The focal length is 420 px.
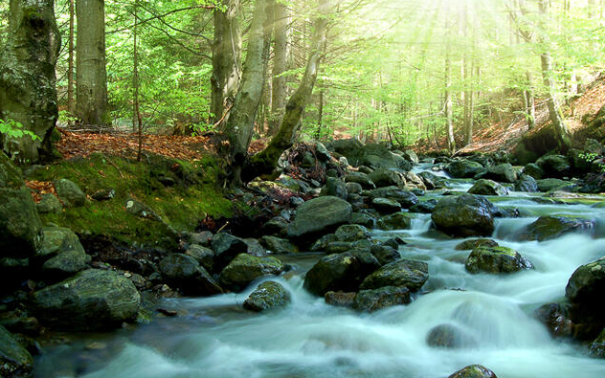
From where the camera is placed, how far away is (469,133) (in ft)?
85.4

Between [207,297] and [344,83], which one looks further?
[344,83]

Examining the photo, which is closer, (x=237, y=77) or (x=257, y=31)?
(x=257, y=31)

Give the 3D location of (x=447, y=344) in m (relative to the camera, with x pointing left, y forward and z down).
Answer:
(-1.51, 4.37, 1.63)

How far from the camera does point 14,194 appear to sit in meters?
3.10

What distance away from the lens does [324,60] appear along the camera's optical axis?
13.9 m

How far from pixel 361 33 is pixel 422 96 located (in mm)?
11971

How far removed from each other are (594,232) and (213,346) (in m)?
6.31

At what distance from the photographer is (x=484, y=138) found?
2773 centimetres

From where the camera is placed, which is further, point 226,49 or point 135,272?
point 226,49

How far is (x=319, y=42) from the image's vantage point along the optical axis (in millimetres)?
10368

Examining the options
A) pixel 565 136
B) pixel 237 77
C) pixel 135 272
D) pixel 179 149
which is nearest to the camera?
pixel 135 272

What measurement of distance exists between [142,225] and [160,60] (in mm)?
10522

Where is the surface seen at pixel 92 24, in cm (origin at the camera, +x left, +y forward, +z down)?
(408, 832, -321)

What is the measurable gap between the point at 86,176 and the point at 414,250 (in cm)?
529

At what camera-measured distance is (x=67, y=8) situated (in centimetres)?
1489

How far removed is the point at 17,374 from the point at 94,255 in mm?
2154

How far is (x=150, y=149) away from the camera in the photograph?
7.89 m

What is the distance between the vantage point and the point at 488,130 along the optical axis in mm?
29298

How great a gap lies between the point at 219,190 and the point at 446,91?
682 inches

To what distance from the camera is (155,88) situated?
11.9 meters

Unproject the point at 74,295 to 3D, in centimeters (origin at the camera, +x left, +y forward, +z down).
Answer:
(220, 419, 102)

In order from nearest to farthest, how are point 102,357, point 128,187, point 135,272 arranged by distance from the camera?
point 102,357 < point 135,272 < point 128,187
